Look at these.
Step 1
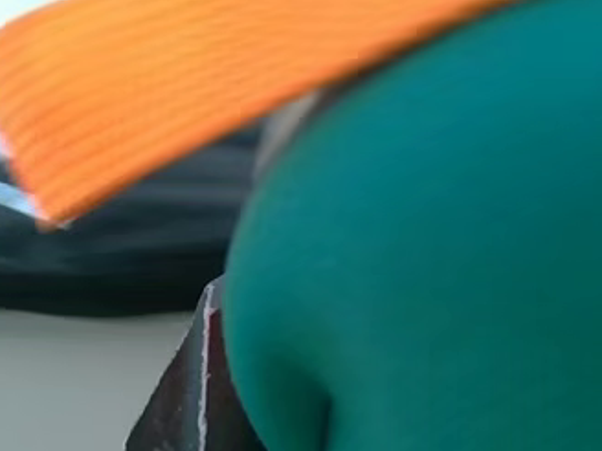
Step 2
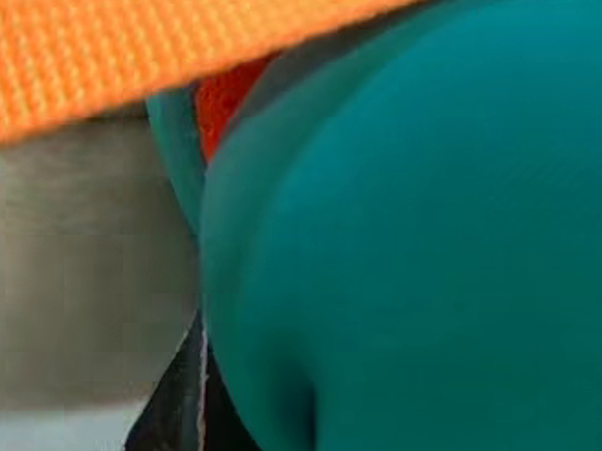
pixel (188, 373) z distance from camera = 6.9 cm
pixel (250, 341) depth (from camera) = 6.2 cm
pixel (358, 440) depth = 5.8 cm
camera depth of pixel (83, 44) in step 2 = 4.8 cm
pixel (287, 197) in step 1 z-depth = 6.1 cm
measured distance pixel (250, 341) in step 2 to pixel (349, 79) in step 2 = 2.3 cm
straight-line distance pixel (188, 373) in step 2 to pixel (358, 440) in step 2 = 1.9 cm
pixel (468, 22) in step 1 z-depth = 6.1 cm
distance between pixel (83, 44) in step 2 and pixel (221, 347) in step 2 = 3.0 cm
